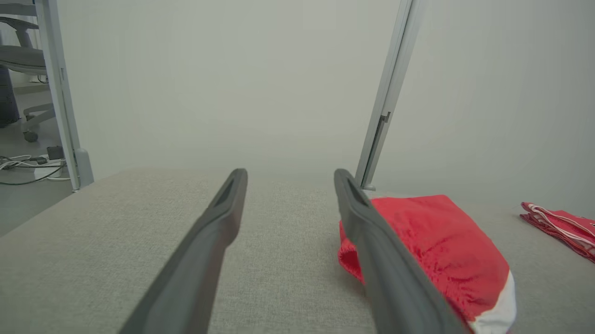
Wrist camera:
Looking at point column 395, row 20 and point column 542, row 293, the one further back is point column 395, row 20.
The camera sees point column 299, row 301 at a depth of 24 cm.
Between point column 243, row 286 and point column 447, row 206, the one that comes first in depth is point column 243, row 286.
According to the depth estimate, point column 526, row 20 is 61 cm from the camera.
